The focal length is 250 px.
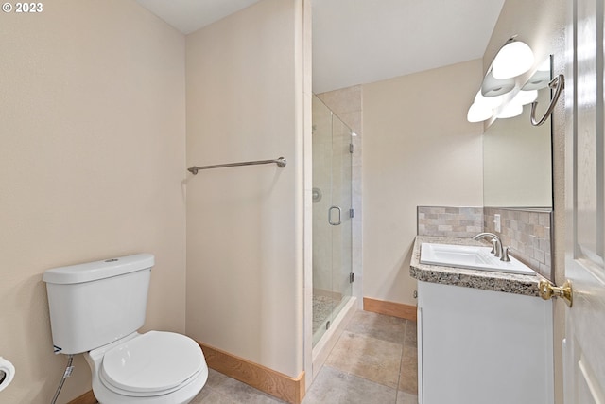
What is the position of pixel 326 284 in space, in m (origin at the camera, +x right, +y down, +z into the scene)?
(0.21, 0.73, 2.17)

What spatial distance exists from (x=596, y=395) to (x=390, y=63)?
232 cm

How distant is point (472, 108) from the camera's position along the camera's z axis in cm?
187

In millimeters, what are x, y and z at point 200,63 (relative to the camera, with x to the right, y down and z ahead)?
(-709, -964, 1713)

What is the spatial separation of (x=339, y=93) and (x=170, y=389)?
105 inches

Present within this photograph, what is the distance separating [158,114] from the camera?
1.62m

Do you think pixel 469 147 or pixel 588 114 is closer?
pixel 588 114

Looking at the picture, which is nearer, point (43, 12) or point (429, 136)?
point (43, 12)

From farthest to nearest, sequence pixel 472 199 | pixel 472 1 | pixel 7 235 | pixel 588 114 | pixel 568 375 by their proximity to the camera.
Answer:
pixel 472 199
pixel 472 1
pixel 7 235
pixel 568 375
pixel 588 114

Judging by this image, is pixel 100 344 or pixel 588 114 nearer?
pixel 588 114

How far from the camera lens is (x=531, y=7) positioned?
116 centimetres

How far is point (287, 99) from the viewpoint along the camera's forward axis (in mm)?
1390

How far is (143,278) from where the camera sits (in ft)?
4.41

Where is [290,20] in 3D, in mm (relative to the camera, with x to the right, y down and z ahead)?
(-66, -1020, 1379)

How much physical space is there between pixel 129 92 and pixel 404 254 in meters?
2.46

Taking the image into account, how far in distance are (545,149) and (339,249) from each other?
1622 millimetres

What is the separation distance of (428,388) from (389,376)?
55 cm

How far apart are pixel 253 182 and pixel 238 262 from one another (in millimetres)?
519

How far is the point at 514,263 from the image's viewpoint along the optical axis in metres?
1.18

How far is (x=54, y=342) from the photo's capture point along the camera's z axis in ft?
3.68

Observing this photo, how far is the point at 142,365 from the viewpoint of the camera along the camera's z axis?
1061 mm

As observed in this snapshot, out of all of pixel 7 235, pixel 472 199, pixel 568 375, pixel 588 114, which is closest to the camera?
pixel 588 114

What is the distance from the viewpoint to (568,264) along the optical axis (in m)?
0.57
